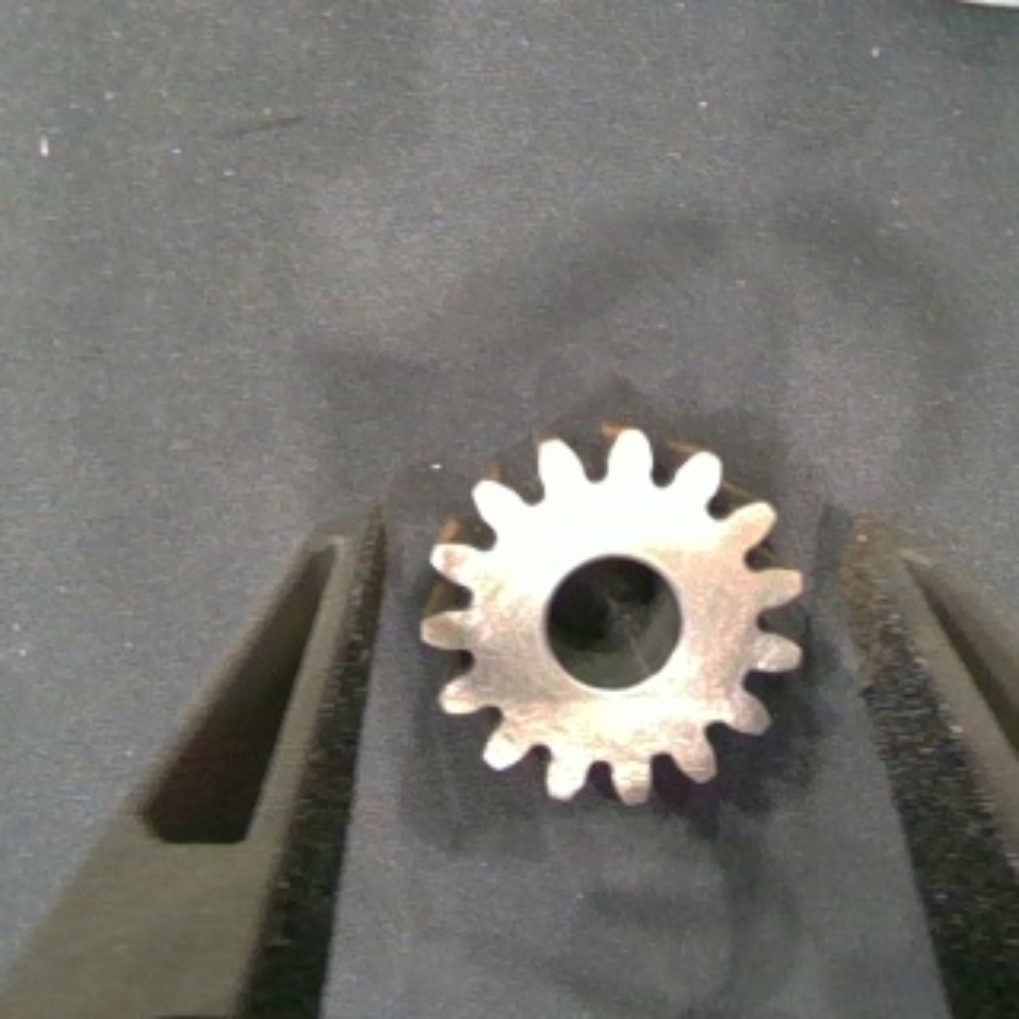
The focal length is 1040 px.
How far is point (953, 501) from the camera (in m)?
0.139
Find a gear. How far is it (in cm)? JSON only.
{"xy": [606, 632], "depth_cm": 13.2}
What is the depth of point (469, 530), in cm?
12.5
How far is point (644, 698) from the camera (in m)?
0.115
